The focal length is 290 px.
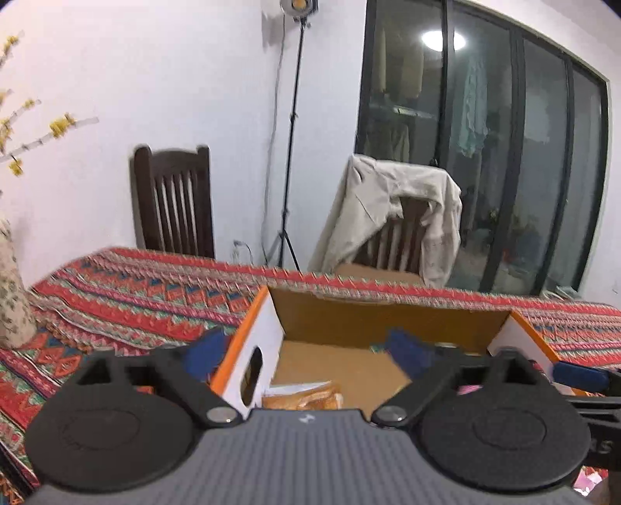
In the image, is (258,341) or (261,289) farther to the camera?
(261,289)

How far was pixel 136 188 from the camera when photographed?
2.071 ft

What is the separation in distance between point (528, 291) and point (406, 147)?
5.273ft

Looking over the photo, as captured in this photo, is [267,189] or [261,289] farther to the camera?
[267,189]

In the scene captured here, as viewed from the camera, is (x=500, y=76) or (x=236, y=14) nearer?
(x=236, y=14)

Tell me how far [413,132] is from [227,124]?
1.279 meters

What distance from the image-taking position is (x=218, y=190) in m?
1.133

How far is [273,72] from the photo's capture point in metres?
1.379

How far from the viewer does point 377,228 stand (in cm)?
111.7

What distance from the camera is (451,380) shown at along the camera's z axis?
2.84 inches

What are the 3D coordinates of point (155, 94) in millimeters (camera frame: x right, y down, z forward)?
(-412, -446, 611)

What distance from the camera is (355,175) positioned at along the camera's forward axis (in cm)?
110.0

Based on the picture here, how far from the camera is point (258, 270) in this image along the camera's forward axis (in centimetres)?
53.0

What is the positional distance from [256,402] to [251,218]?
1376mm

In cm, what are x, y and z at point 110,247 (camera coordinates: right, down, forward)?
(-44.9, -2.7, 54.7)

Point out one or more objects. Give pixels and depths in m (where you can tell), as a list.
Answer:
- open orange-and-white cardboard box (256, 346): 0.256 m
- orange-and-white crinkly snack bag (303, 396)

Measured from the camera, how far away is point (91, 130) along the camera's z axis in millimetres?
433

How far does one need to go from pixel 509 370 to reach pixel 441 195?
1.118 meters
